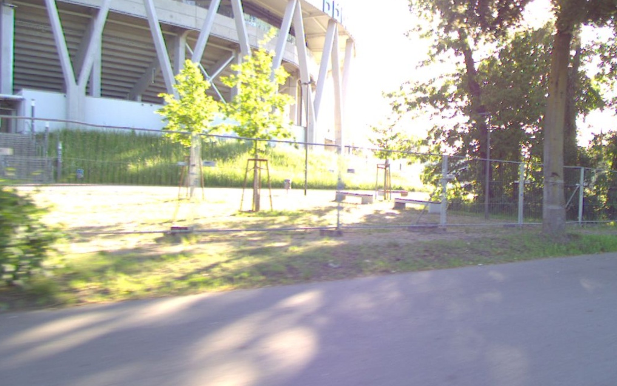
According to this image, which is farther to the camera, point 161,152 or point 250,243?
point 161,152

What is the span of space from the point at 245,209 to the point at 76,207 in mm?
5271

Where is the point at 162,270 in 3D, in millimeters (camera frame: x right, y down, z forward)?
(-1786, 929, 7563)

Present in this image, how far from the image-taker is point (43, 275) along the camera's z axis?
649 centimetres

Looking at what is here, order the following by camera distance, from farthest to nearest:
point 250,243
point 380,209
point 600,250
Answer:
point 380,209
point 600,250
point 250,243

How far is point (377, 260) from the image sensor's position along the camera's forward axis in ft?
30.4

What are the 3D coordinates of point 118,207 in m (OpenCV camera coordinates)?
(-5.80, 0.44, 18.98)

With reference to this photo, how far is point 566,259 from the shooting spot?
35.7 ft

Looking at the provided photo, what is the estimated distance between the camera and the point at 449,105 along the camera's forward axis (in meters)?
27.5

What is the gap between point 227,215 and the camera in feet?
59.9

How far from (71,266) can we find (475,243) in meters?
7.81

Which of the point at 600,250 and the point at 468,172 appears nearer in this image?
the point at 600,250

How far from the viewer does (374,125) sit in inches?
1256

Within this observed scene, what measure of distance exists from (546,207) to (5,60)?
53457 millimetres

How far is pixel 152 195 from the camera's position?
27.1 m

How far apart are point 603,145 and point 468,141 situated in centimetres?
603

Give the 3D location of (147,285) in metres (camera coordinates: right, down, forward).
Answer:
(-1.81, 1.00, 6.93)

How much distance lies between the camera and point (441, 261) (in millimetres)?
9850

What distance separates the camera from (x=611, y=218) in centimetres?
2261

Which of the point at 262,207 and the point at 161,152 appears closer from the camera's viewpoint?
the point at 262,207

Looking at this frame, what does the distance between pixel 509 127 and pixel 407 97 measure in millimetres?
6404

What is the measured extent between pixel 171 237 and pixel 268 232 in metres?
2.66

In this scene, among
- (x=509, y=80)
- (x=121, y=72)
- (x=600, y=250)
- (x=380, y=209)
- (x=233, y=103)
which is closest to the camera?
(x=600, y=250)
